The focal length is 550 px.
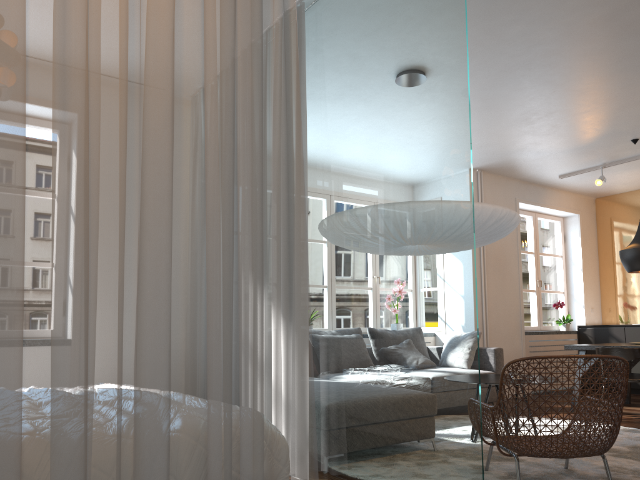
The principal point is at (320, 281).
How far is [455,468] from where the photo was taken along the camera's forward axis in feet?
7.40

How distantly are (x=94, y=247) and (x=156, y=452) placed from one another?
0.54 m

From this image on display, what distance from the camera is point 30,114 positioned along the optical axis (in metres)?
1.33

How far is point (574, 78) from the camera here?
14.1ft

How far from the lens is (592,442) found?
2753mm

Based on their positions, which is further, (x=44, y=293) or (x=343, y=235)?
(x=343, y=235)

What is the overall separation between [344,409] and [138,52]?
1.97 metres

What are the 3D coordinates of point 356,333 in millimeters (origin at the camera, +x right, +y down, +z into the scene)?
(186, 264, 2817)

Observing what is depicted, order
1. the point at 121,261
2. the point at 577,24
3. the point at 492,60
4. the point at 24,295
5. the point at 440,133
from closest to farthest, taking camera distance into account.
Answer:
the point at 24,295 → the point at 121,261 → the point at 440,133 → the point at 577,24 → the point at 492,60

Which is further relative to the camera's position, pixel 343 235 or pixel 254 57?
pixel 343 235

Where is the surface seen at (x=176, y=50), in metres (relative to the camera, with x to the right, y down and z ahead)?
(-0.41, -0.67, 1.59)

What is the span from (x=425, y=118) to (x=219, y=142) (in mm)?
1232

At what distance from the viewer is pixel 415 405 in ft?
8.06

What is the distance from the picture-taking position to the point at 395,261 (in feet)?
8.53

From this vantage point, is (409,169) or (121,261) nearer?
(121,261)

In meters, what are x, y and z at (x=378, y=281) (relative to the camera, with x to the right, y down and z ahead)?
(0.29, 0.00, 2.70)

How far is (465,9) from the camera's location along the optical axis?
2316 mm

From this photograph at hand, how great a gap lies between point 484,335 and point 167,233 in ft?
18.6

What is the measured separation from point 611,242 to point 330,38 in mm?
6554

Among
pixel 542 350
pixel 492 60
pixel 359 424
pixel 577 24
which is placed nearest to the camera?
pixel 359 424

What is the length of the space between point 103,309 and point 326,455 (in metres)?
1.93

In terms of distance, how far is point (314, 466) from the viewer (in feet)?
5.53

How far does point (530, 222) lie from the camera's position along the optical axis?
17.0 meters
